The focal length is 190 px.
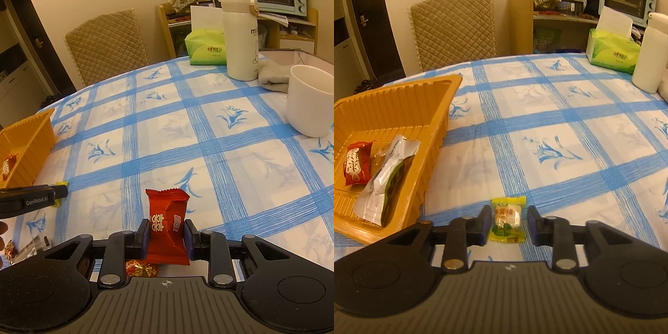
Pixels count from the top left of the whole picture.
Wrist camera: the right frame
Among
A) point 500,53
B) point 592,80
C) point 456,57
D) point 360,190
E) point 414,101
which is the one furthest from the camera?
point 500,53

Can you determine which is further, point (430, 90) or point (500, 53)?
point (500, 53)

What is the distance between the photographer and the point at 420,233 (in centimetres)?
8.1

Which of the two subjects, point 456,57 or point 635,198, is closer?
point 635,198

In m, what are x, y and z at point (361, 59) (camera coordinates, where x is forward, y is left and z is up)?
(1.901, 2.086, 1.540)

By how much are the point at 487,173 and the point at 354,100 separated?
269mm

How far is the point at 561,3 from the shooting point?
0.680 meters

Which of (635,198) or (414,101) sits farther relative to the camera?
(414,101)

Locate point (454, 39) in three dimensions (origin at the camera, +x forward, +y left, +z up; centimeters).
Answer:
(80.8, 24.9, 64.9)

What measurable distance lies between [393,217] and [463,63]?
1.307 ft

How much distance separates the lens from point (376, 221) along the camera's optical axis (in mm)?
155

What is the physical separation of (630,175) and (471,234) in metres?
0.193

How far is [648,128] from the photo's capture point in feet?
0.771

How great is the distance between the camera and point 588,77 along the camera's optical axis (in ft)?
1.089

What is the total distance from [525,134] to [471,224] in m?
0.166

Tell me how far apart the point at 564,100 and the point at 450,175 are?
0.208 metres

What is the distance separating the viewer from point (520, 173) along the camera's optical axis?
8.00 inches

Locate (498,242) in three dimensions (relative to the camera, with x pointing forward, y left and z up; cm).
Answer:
(15.9, 0.2, -6.6)

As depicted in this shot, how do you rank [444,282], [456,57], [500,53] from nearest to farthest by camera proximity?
[444,282] → [456,57] → [500,53]

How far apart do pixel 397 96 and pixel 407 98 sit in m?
0.017

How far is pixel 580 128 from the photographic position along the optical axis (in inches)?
9.47

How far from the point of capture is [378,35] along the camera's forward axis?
72.15 inches

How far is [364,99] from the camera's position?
24.0 cm
